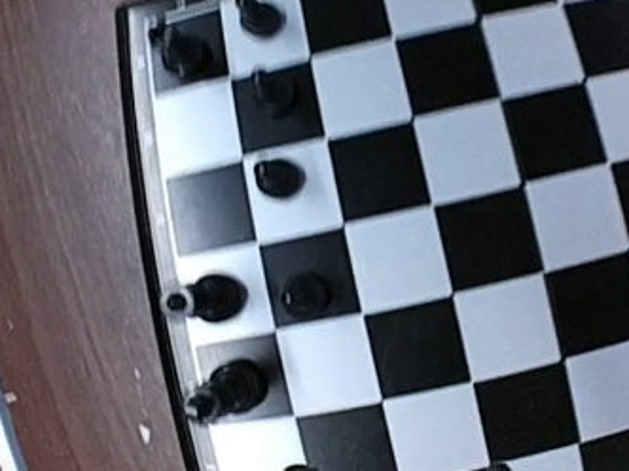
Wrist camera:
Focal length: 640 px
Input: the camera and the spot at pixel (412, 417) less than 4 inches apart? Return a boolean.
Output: False
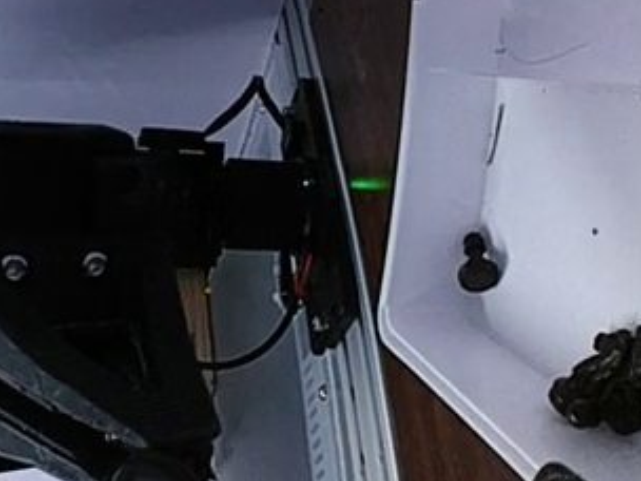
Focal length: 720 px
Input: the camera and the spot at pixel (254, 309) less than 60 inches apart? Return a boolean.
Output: True
